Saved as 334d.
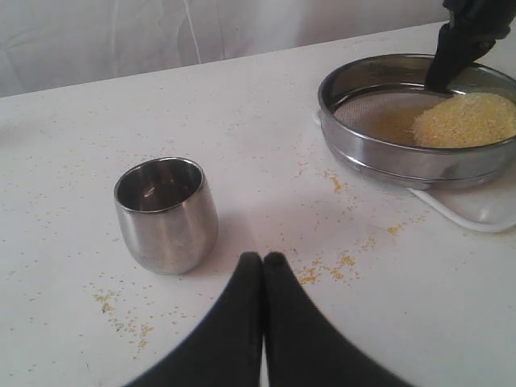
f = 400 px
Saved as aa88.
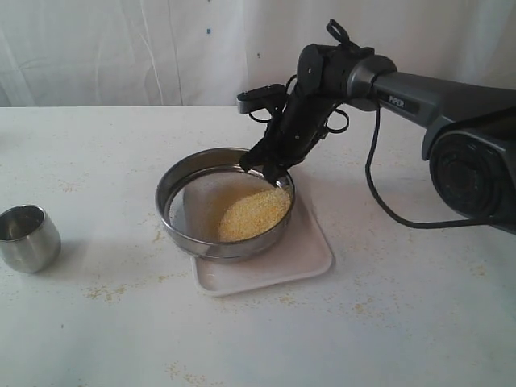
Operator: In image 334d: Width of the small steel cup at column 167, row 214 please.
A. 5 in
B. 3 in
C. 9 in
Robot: B
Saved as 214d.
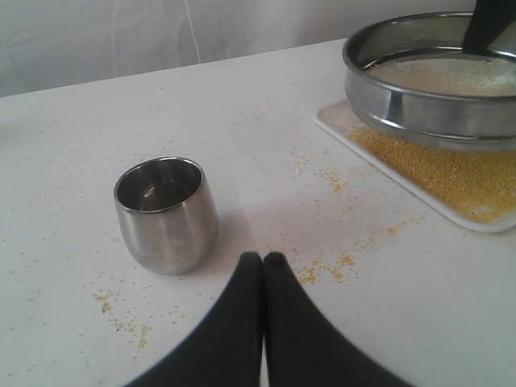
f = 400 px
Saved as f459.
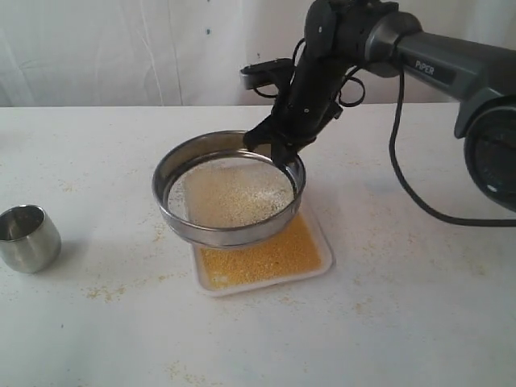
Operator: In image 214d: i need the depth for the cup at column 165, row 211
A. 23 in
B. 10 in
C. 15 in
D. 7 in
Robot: B
